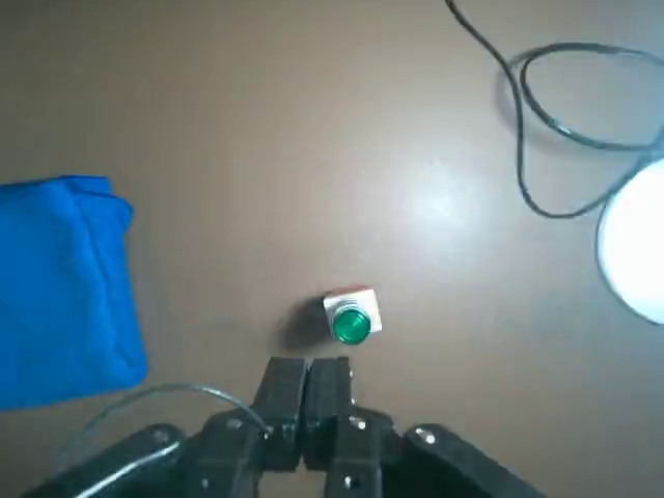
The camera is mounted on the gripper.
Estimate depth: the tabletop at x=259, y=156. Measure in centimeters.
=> 32.6 centimeters
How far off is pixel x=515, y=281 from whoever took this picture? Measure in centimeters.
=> 32.7 centimeters
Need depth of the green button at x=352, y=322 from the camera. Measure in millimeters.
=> 253 millimeters
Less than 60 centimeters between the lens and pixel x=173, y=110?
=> yes
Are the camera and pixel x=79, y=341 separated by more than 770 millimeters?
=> no
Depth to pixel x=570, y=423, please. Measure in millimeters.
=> 336 millimeters
